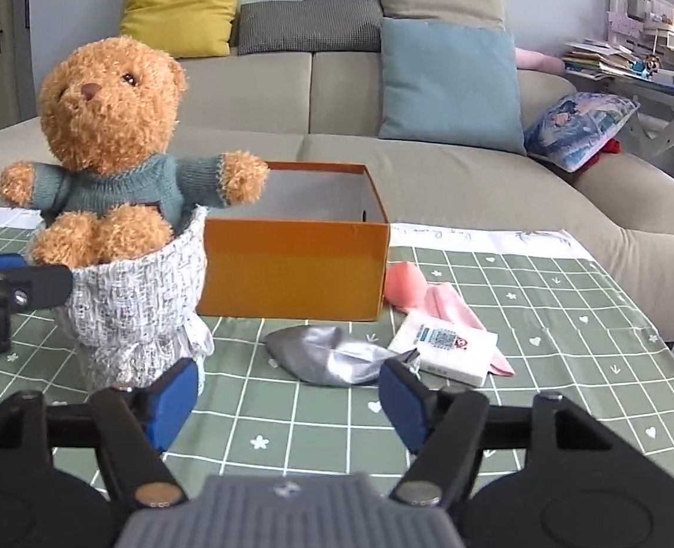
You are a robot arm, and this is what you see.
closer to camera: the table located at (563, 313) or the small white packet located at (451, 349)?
The small white packet.
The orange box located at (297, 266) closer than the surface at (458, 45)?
Yep.
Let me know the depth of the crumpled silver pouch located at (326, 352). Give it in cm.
38.3 cm.
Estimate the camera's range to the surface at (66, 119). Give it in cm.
24.0 cm.
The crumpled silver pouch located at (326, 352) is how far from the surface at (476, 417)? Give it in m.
0.300 m.
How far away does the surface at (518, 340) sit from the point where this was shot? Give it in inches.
18.0 in.
